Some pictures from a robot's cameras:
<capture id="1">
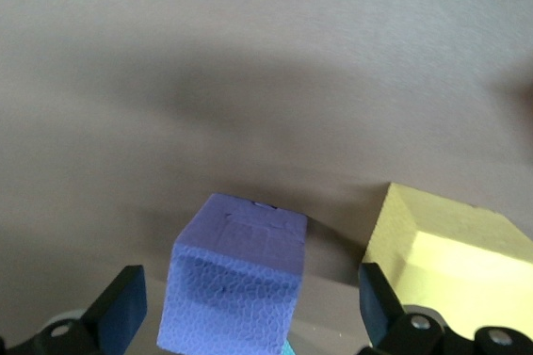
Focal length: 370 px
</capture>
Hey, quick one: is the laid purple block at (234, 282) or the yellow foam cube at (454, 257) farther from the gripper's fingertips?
The yellow foam cube.

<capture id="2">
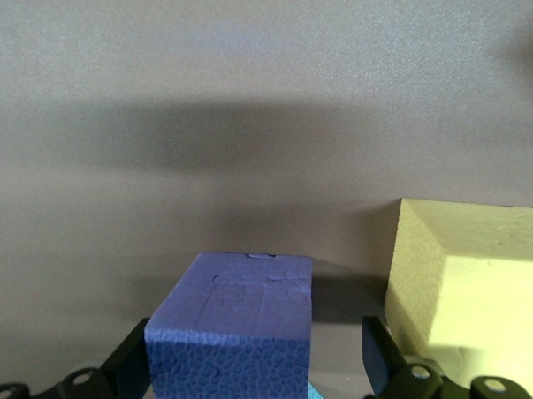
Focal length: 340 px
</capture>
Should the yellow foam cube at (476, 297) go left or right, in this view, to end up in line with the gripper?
Left.

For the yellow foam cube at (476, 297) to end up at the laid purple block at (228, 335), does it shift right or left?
Left.

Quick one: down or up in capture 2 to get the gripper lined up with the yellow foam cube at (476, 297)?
Up.

